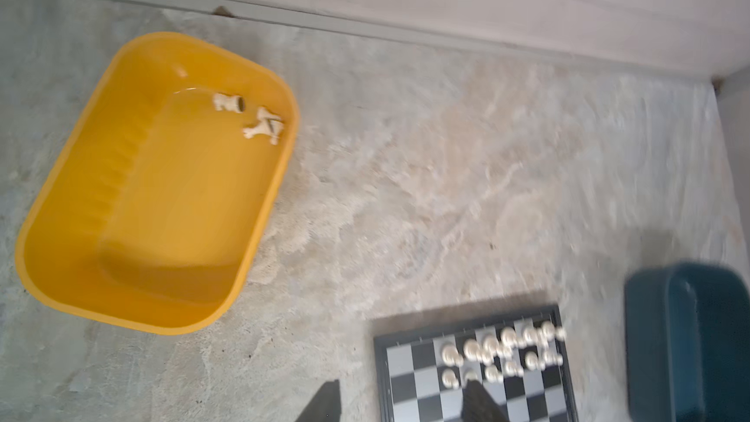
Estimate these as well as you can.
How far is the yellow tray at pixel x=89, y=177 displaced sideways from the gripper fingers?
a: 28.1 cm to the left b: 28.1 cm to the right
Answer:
a
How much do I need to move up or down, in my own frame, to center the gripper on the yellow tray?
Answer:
1.0 cm up
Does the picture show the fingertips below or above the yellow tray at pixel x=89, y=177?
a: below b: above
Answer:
a
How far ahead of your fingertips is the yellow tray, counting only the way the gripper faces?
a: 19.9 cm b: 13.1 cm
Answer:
a
